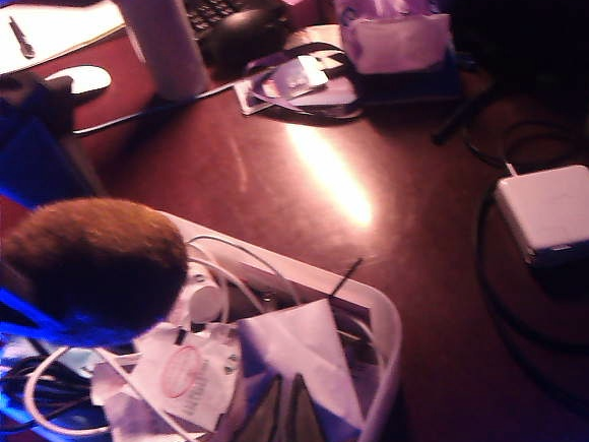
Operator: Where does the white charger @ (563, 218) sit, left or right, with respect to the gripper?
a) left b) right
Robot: b
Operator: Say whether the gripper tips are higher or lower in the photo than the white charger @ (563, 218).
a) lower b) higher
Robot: a
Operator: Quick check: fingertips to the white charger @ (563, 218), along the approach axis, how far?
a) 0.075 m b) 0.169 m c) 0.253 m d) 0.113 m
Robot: c
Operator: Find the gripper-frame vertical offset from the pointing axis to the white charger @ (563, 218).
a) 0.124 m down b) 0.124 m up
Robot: a
